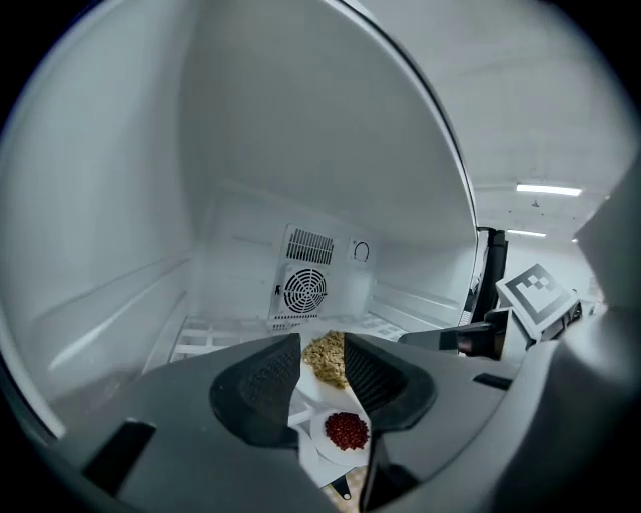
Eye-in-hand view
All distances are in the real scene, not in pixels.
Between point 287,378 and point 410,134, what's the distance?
16.2 centimeters
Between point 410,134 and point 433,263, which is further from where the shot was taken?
point 433,263
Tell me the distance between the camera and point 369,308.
34.8 centimeters
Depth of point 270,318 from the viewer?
23.7 centimeters
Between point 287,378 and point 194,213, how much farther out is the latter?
4.6 centimeters
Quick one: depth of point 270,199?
20.8 centimeters
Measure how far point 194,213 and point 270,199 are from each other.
10.7 centimeters
